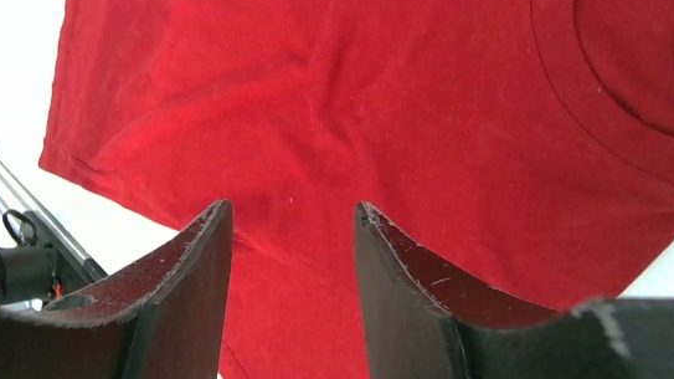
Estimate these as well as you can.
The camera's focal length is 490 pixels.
How far in front of the tool tip does the red cloth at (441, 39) sit along the gripper's pointing direction, ignoring sideways offset?
(A) 313 mm
(B) 678 mm
(C) 67 mm
(D) 145 mm
-> (D)
How far to the left or right of where the gripper is pointing is the red cloth?
(A) right: 85 mm
(B) left: 85 mm
-> (A)
